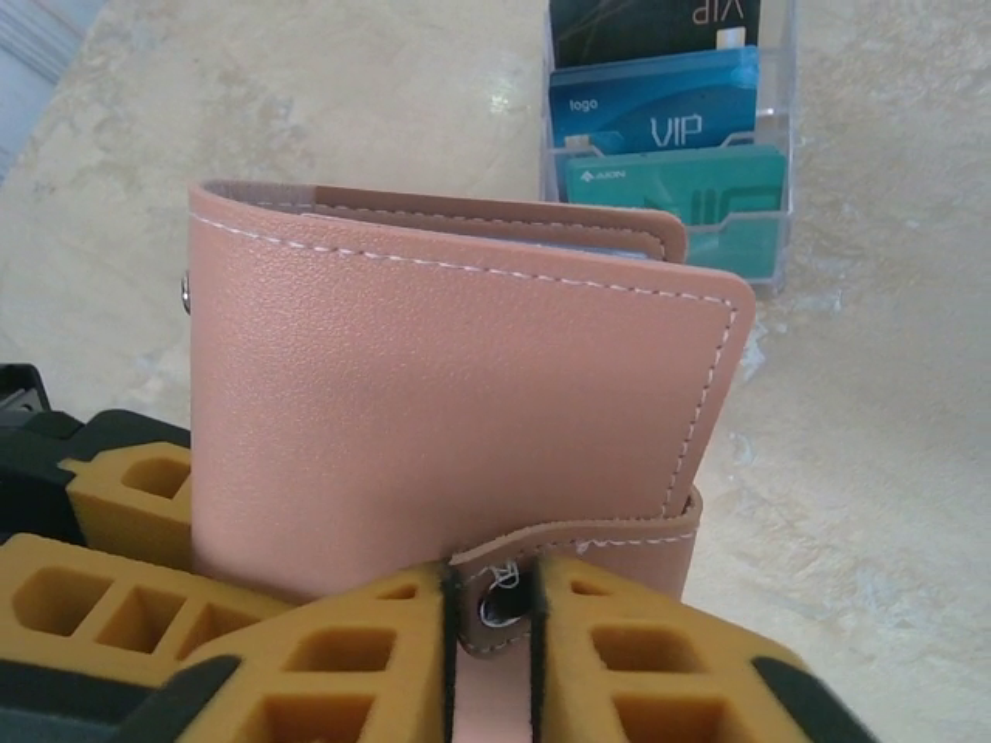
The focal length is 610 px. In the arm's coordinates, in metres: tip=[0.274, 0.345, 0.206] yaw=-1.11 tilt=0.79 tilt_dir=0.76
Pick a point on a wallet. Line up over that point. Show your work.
Wallet: pixel (451, 401)
Spot straight below the gripper: (496, 587)
Error right in the picture ~ -0.001 m
Error up in the picture ~ 0.025 m
Picture right, in the arm's axes = (cos(yaw), sin(yaw)) = (cos(-1.11), sin(-1.11)) = (0.445, -0.896)
Picture up, in the arm's axes = (-sin(yaw), cos(yaw)) = (0.896, 0.445)
Move = error right * picture right + error up * picture up = -0.001 * (0.445, -0.896) + 0.025 * (0.896, 0.445) = (0.022, 0.012) m
Target = tip + move = (0.274, 0.345) + (0.022, 0.012) = (0.296, 0.357) m
Distance to move = sqrt(0.022**2 + 0.012**2) = 0.025 m
Lined up already (within 0.02 m)? 0.025 >= 0.02, so no
